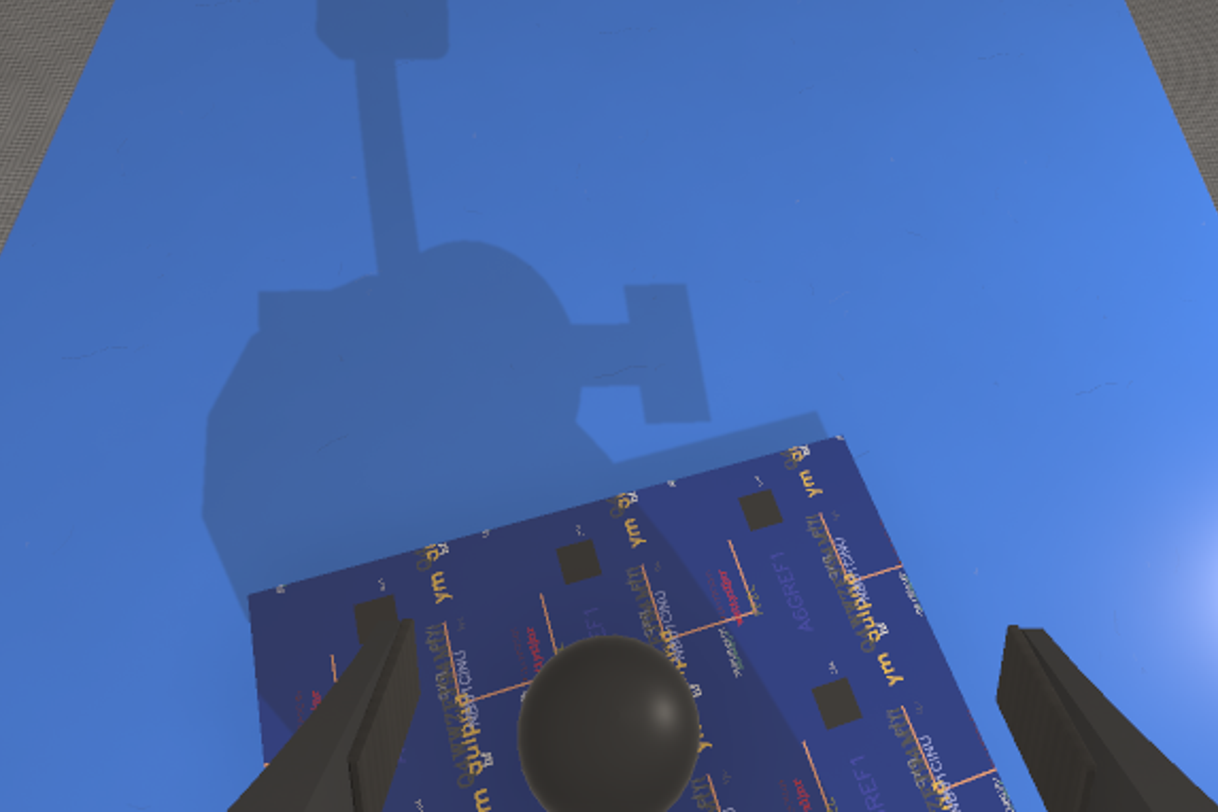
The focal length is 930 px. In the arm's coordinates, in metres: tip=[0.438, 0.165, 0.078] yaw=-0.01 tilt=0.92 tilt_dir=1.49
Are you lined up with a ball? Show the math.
Ball: pixel (609, 730)
Where the gripper would land if lowered vertically: (644, 754)
Error right in the image ≈ -0.010 m
Error up in the image ≈ 0.006 m
Image right, in the arm's axes = (cos(yaw), sin(yaw)) = (cos(-0.01), sin(-0.01)) = (1.000, -0.010)
Image up, in the arm's axes = (-sin(yaw), cos(yaw)) = (0.010, 1.000)
Move = error right × image right + error up × image up = -0.010 × (1.000, -0.010) + 0.006 × (0.010, 1.000) = (-0.010, 0.006) m
Target = tip + move = (0.438, 0.165) + (-0.010, 0.006) = (0.428, 0.171) m
Length of the move = √((-0.010)² + 0.006²) = 0.012 m
Lined up (within 0.02 m)? 0.012 < 0.02, so yes
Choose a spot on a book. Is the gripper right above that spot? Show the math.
Book: pixel (685, 579)
Where the gripper would land if lowered vertically: (644, 754)
Error right in the image ≈ 0.019 m
Error up in the image ≈ 0.066 m
Image right, in the arm's axes = (cos(yaw), sin(yaw)) = (cos(-0.01), sin(-0.01)) = (1.000, -0.010)
Image up, in the arm's axes = (-sin(yaw), cos(yaw)) = (0.010, 1.000)
Move = error right × image right + error up × image up = 0.019 × (1.000, -0.010) + 0.066 × (0.010, 1.000) = (0.020, 0.066) m
Target = tip + move = (0.438, 0.165) + (0.020, 0.066) = (0.458, 0.231) m
Length of the move = √(0.020² + 0.066²) = 0.069 m
Lined up (within 0.02 m)? 0.069 ≥ 0.02, so no
